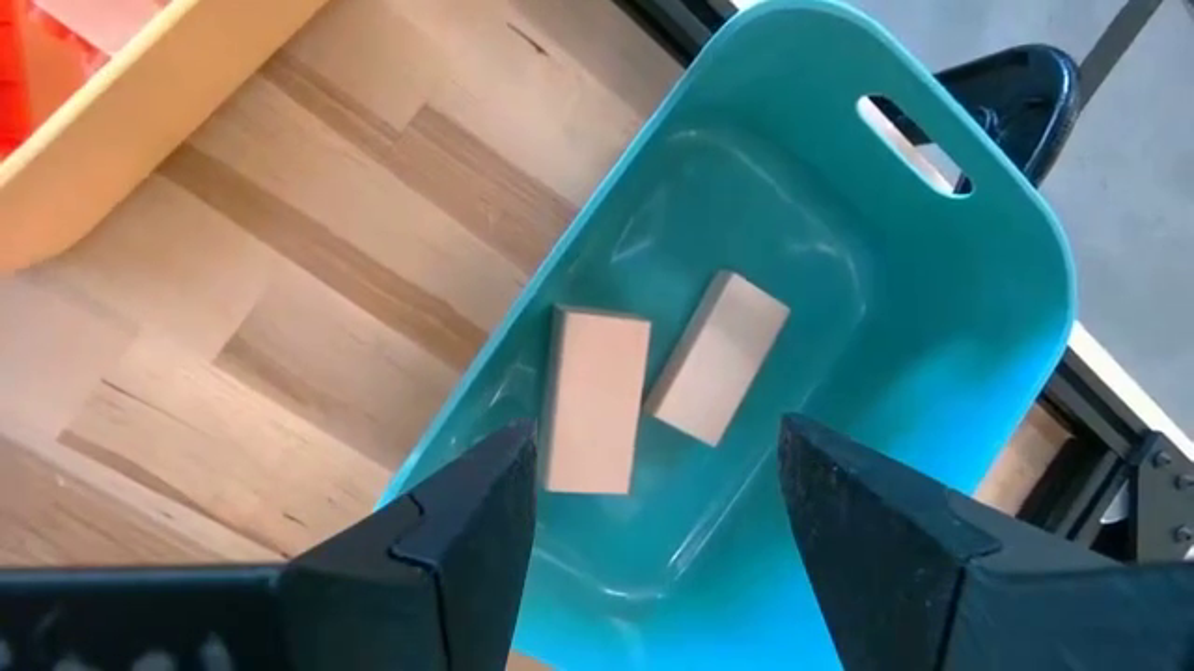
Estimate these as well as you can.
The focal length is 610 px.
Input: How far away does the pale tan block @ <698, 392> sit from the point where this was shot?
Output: 22.5 cm
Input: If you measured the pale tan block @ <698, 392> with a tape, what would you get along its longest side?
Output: 6.0 cm
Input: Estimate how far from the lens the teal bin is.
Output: 23.4 cm
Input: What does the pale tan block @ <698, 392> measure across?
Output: 3.2 cm
